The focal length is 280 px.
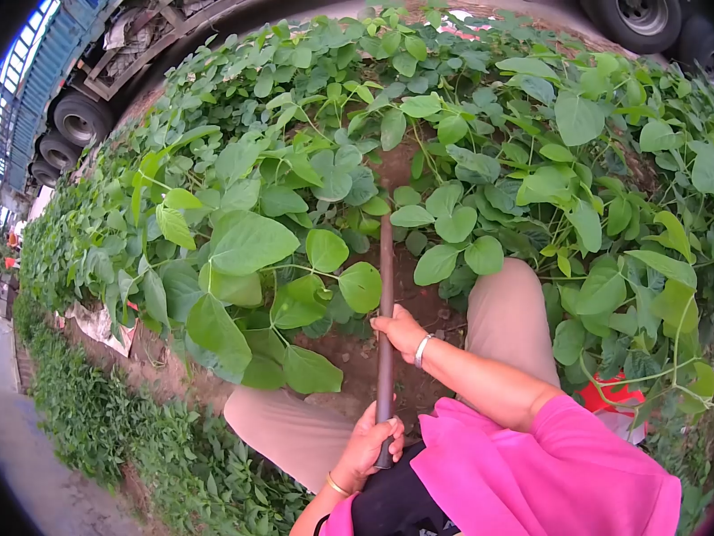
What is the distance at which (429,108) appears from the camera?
0.462 meters

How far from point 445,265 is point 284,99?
0.562m

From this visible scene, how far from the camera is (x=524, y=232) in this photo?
1.339 feet

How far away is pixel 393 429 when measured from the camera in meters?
0.329

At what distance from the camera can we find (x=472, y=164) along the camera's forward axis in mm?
402

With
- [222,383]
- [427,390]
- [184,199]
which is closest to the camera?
[184,199]

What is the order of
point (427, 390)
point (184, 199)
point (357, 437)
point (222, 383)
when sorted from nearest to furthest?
point (184, 199), point (357, 437), point (427, 390), point (222, 383)

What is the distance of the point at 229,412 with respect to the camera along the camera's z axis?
15.56 inches

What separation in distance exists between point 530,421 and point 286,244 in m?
0.363

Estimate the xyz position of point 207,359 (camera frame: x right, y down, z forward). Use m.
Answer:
(-0.194, 0.117, 0.303)

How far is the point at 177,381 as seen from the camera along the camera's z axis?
0.985 m

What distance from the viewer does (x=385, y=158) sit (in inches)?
39.12

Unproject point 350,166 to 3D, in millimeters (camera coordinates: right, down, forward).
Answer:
(-13, -193, 501)

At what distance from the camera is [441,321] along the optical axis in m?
0.768

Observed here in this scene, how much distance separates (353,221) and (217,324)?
0.399m

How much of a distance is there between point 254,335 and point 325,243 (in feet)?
0.545

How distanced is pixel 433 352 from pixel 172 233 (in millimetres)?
358

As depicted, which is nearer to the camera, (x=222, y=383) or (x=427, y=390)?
(x=427, y=390)

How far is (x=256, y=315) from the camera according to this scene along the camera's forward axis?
471 mm

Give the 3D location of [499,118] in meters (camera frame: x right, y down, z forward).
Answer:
(0.377, -0.404, 0.587)

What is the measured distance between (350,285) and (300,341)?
62.2 cm

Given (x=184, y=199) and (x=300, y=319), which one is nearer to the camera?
(x=184, y=199)
